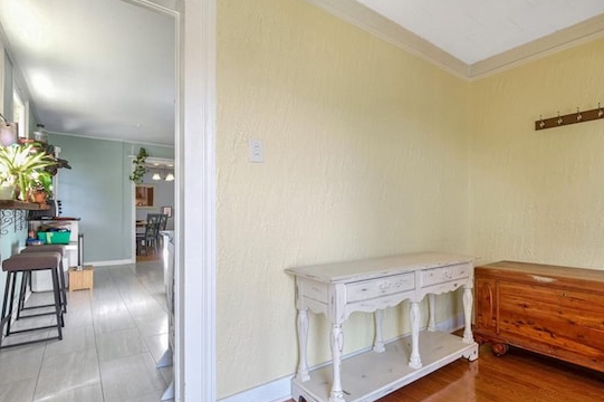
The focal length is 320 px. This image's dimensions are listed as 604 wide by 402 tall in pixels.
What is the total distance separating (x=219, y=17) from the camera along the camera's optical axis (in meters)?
1.62

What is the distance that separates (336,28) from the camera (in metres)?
2.06

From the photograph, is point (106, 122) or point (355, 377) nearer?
point (355, 377)

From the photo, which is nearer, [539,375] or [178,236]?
[178,236]

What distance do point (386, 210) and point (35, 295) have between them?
4.40m

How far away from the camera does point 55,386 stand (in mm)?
1941

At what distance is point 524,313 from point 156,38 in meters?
3.48

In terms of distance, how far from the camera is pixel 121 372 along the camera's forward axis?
2.11 metres

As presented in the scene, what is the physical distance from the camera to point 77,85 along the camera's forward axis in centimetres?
375

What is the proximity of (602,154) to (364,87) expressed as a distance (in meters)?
1.77

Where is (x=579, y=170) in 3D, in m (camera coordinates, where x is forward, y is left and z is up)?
(2.30, -2.07, 0.23)

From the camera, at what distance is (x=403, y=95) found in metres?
2.47

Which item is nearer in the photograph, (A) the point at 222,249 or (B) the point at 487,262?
(A) the point at 222,249

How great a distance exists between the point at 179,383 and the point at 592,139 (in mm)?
3100

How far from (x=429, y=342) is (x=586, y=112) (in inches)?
80.0

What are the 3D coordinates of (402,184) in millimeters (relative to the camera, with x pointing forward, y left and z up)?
(2445, -778, 124)

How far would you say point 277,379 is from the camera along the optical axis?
1751 mm

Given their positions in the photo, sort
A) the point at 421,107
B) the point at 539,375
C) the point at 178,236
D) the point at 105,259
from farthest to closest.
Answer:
1. the point at 105,259
2. the point at 421,107
3. the point at 539,375
4. the point at 178,236

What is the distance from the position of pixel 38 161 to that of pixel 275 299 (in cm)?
213

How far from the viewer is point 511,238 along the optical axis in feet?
8.78

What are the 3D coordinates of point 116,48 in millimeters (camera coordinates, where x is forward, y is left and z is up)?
(2906, 1608, 1326)

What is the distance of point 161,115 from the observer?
480 centimetres

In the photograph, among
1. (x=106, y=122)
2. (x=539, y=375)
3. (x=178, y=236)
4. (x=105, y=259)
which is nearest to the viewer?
(x=178, y=236)
